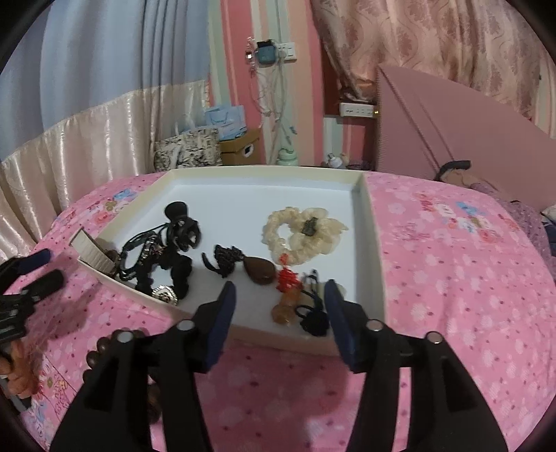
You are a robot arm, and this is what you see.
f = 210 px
Pixel (x=271, y=227) and pixel (x=259, y=347): which of them is farther from the lens? -> pixel (x=271, y=227)
Judge whether pixel (x=172, y=215) lies more than 44cm away from the camera. (Y/N) -> N
Quick one: depth of pixel (x=218, y=283)? (in cm) No need to be exact. -> around 19cm
Estimate depth: pixel (x=216, y=61). (in cm) No need to be exact. -> around 77cm
Compute the norm of the vector from pixel (x=271, y=227) to pixel (x=218, y=283). (in cm) No need to be exact. -> around 7cm
Could you tell me how far apart pixel (x=259, y=347) and pixel (x=216, y=61) really are? (in cm) No need to be exact. -> around 113cm
For this image, determine the depth of pixel (x=346, y=61). (in cm) No need to be exact. -> around 65cm
